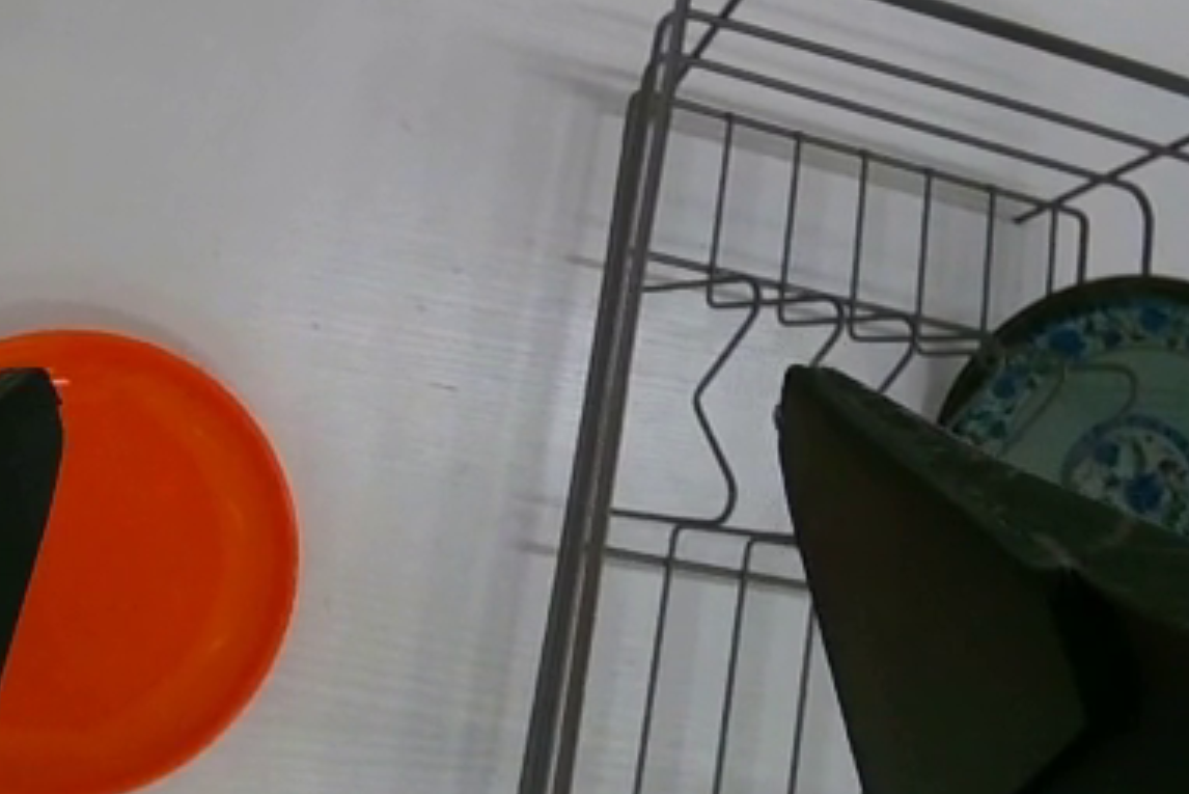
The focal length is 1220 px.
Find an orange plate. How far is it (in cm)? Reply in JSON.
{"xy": [160, 593], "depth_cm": 40.8}
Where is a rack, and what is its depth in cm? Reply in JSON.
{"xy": [866, 166], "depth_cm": 51.1}
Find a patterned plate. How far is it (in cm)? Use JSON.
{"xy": [1150, 397], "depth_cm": 43.1}
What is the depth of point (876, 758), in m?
0.113
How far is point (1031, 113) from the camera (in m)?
0.535
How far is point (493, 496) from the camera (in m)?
0.449
